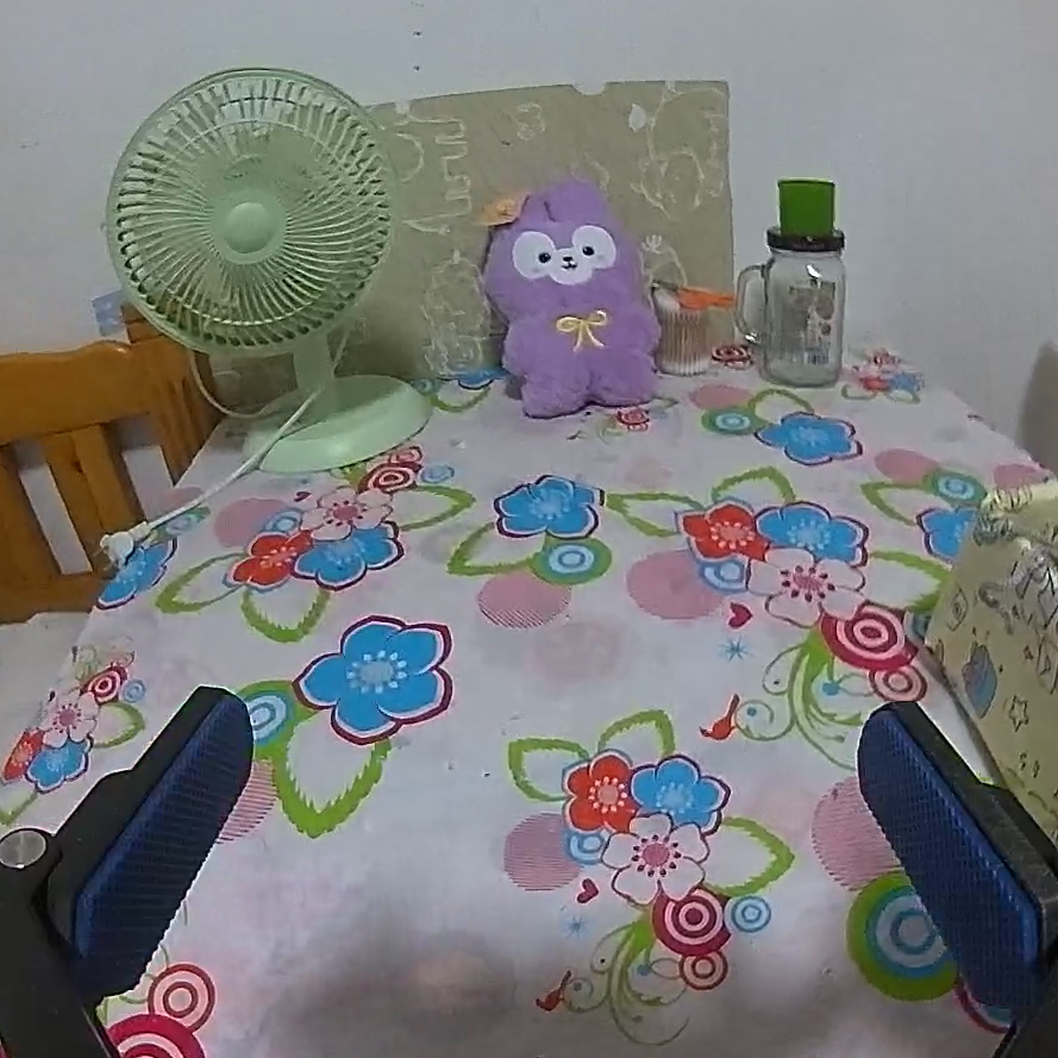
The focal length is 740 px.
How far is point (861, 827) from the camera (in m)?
0.255
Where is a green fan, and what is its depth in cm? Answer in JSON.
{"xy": [248, 204], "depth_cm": 43.3}
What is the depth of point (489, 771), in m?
0.306
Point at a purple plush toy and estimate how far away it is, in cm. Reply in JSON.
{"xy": [565, 268], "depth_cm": 61.5}
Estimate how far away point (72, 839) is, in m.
0.066
